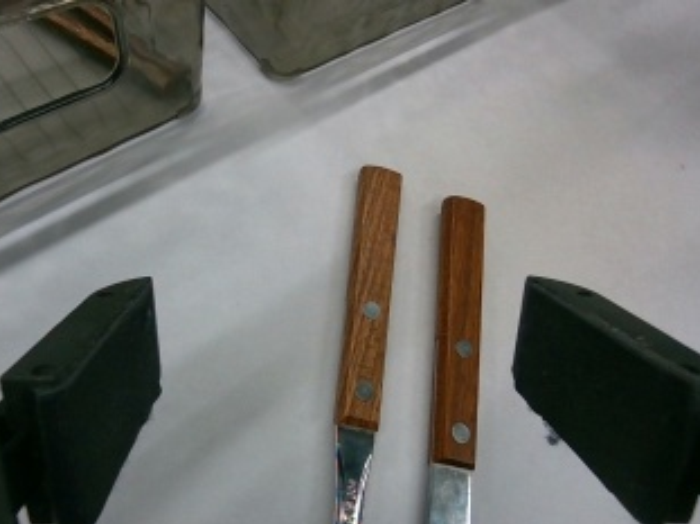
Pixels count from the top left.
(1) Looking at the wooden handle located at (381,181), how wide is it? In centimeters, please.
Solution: 1.4 centimeters
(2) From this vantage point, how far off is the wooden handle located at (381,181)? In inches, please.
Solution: 7.3 inches
